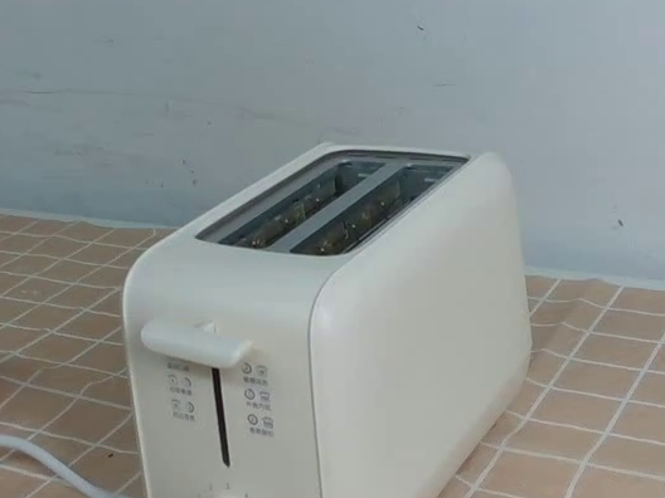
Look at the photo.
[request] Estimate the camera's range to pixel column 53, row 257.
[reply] Roughly 106.5 cm from the viewpoint.
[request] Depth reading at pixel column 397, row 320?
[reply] 52.3 cm, roughly.
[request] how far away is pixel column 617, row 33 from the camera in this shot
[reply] Maybe 79.3 cm.
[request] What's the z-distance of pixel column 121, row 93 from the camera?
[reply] I'd say 104.5 cm.
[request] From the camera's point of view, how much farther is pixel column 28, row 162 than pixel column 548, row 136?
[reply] 29.8 cm behind.
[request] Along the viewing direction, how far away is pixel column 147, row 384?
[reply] I'd say 54.2 cm.
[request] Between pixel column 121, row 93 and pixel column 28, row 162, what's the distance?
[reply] They're about 16.3 cm apart.
